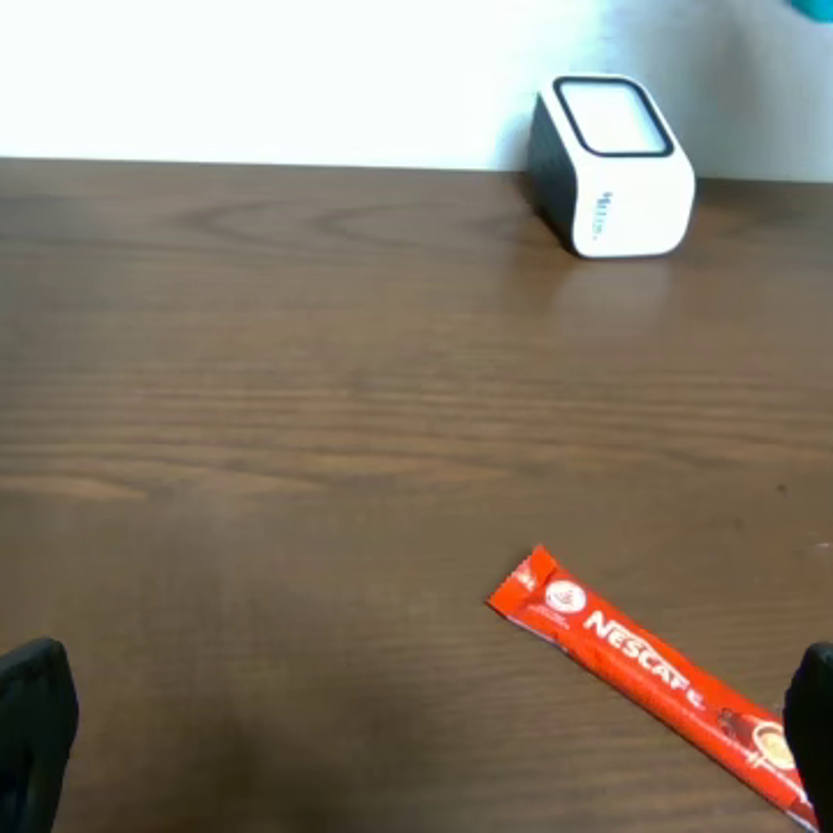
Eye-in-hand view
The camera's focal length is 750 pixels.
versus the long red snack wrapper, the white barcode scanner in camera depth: farther
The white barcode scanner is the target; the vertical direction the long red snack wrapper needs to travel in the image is up.
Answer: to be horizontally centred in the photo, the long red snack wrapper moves left.
